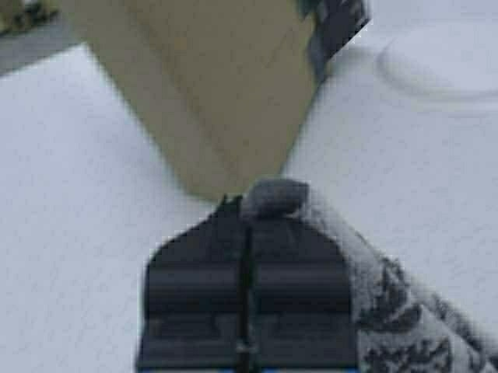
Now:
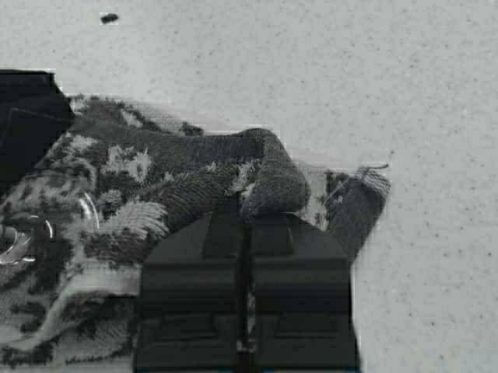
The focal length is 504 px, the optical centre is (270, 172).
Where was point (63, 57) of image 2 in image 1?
out of view
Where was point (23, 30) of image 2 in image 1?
out of view
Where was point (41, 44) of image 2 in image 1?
out of view
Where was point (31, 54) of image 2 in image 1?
out of view
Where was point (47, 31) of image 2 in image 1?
out of view
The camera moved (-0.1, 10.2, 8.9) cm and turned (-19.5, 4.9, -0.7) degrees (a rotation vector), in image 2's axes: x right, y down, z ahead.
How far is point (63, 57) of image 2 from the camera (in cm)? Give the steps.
Same point in image 1: out of view, so can't triangulate
Estimated depth ~ 26.1 cm
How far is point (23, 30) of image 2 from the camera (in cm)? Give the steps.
Same point in image 1: out of view, so can't triangulate
Estimated depth ~ 27.0 cm
